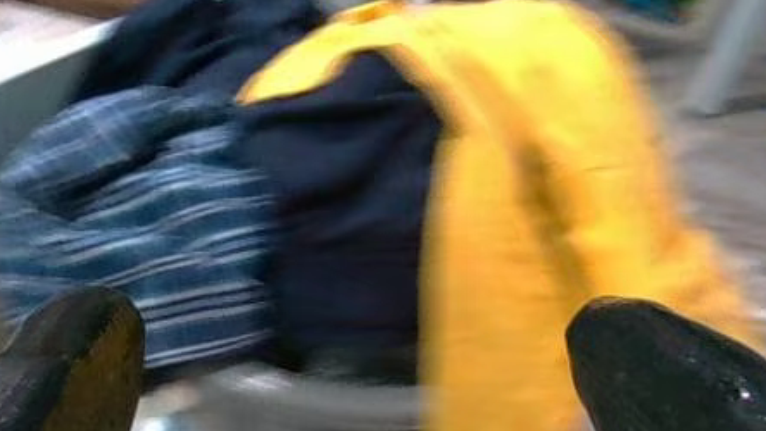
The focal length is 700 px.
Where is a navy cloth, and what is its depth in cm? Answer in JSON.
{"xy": [344, 150], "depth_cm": 30.0}
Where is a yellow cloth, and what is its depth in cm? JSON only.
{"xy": [551, 211], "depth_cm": 31.7}
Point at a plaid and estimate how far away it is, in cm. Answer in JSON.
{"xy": [130, 197], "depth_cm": 31.4}
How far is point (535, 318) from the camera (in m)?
0.289
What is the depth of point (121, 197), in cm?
31.4
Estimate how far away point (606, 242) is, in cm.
29.9
